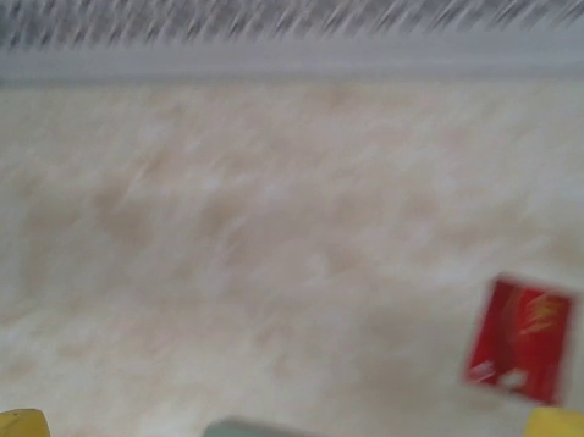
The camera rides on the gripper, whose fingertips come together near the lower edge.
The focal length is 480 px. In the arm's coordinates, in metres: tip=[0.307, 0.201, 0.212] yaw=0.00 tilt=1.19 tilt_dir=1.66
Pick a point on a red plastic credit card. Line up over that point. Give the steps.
Red plastic credit card: pixel (522, 342)
Going straight down, the gripper lands: below the picture
Gap right in the picture ≈ 0.112 m
Gap up in the picture ≈ 0.124 m
Picture right, in the arm's axes = (cos(yaw), sin(yaw)) = (cos(0.00), sin(0.00)) = (1.000, 0.000)
Picture up, in the arm's axes = (-sin(yaw), cos(yaw)) = (0.000, 1.000)
Move = gap right × picture right + gap up × picture up = 0.112 × (1.000, 0.000) + 0.124 × (0.000, 1.000) = (0.112, 0.124) m
Target = tip + move = (0.307, 0.201) + (0.112, 0.124) = (0.419, 0.325) m
Distance to move = √(0.112² + 0.124²) = 0.167 m
Lined up before the move (within 0.02 m)? 0.167 ≥ 0.02, so no
